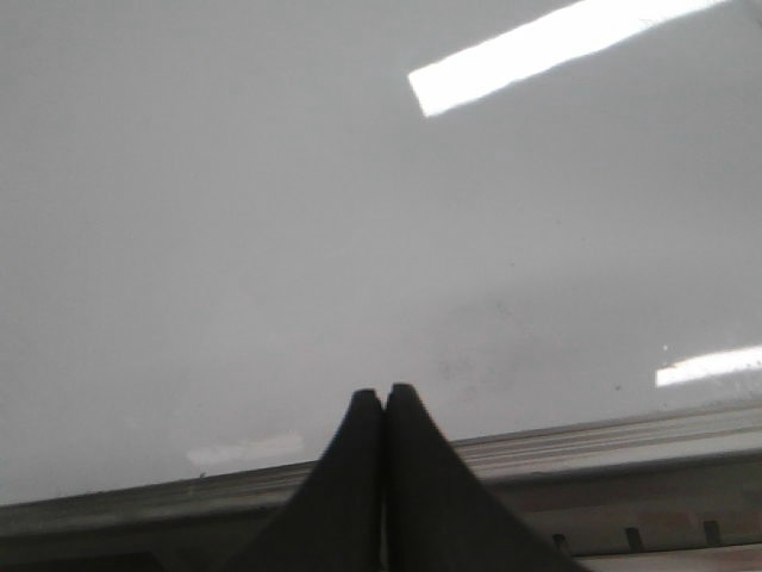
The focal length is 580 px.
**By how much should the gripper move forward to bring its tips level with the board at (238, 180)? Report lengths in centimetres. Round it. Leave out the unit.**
22

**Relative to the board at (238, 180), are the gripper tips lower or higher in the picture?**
lower

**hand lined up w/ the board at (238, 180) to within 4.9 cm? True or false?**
false

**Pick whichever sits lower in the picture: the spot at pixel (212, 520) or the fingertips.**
the spot at pixel (212, 520)

